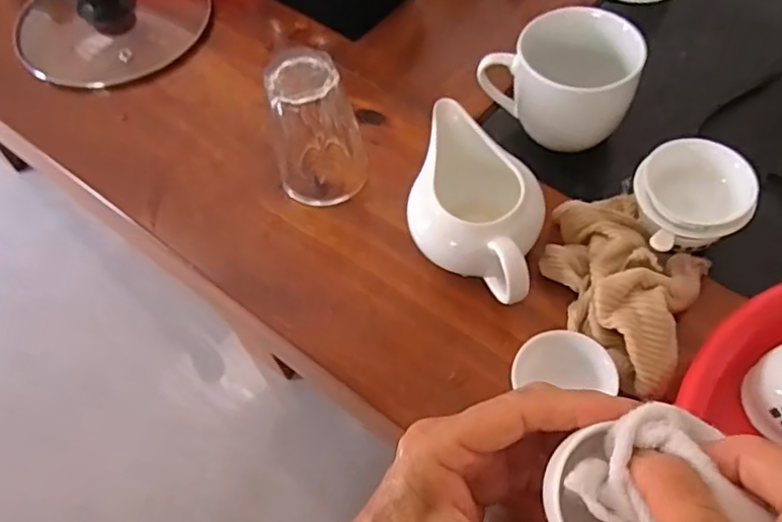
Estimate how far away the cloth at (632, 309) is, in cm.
35.5
